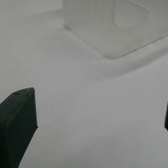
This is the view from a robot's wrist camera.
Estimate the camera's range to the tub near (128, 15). Approximately 10.9 inches.
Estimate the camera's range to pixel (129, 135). Approximately 7.3 inches.
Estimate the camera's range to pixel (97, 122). Approximately 7.5 inches.
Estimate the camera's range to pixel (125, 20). Approximately 11.2 inches.
